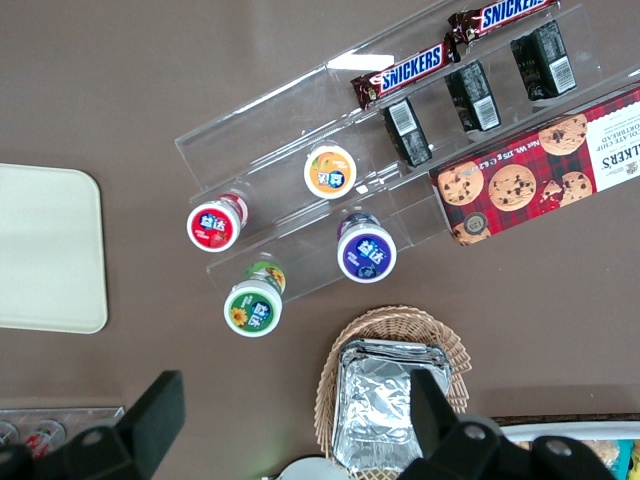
Find the distance between the point at [308, 380] and the camera.
~651 millimetres
Measure the straight-line distance from the point at [203, 56] to the point at [129, 120].
~136 millimetres
depth from camera for the point at [203, 56]
~533 millimetres
